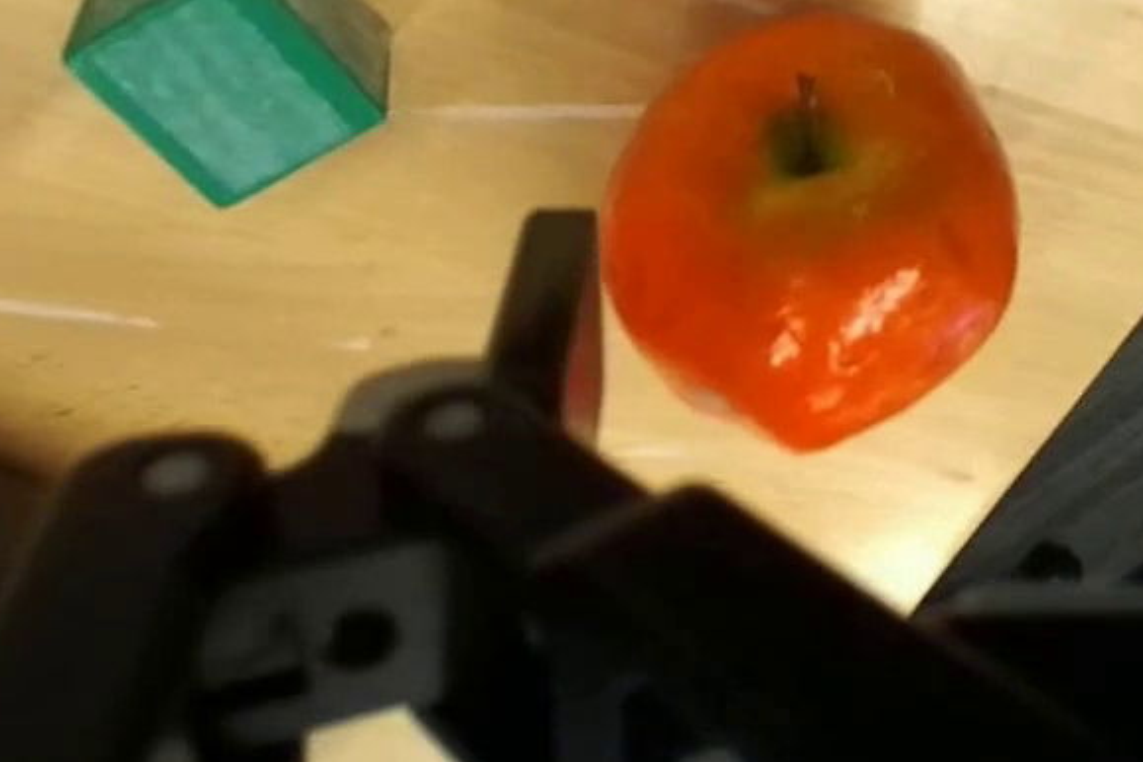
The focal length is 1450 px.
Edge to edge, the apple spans 7.4 cm.
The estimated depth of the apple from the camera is 24.2 cm.
